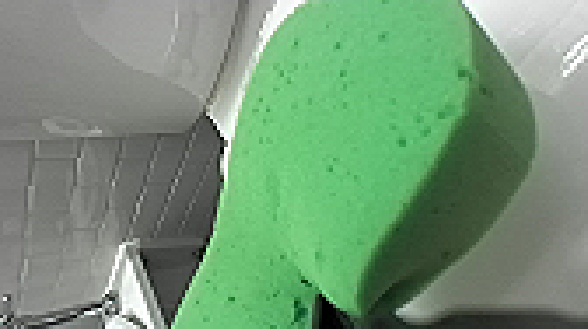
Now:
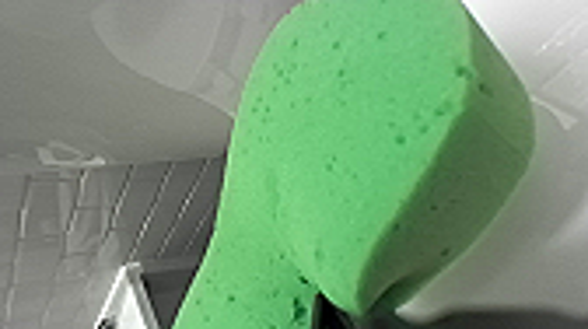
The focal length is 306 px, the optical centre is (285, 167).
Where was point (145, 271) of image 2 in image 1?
[143, 247]
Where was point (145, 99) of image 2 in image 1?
[124, 81]
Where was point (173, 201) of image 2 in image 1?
[165, 182]
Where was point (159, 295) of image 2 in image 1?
[157, 274]
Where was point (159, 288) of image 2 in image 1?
[157, 266]
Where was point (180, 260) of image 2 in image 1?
[175, 240]
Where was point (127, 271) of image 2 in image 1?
[127, 248]
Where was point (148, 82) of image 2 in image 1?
[125, 67]
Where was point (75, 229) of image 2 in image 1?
[79, 205]
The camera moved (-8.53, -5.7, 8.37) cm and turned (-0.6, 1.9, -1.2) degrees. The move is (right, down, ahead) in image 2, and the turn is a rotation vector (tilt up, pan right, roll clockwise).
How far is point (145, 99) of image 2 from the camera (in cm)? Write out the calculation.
In image 1: (124, 81)
Lens distortion: small
With the camera's turn undone = (124, 81) rotated by (0.6, -1.9, 1.2) degrees = (112, 72)
Parallax in x = 112 - 145 = -33 px
Pixels from centre = 112 - 285 = -173 px
Depth = (focal length * move right - pixels from centre * move ahead) / parallax = (306 * (-8.53) - (-173) * 8.37) / (-33) = (-2610.18 - (-1448.01)) / (-33) = -1162.17 / (-33) = 35.2 cm
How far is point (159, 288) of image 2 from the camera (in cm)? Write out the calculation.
In image 1: (157, 266)
Lens distortion: small
With the camera's turn undone = (157, 266) rotated by (0.6, -1.9, 1.2) degrees = (143, 261)
Parallax in y = 261 - 288 = -27 px
Pixels from centre = 261 - 167 = 94 px
Depth = (focal length * move down - pixels from centre * move ahead) / parallax = (306 * (-5.7) - 94 * 8.37) / (-27) = (-1744.2 - 786.78) / (-27) = -2530.98 / (-27) = 93.7 cm
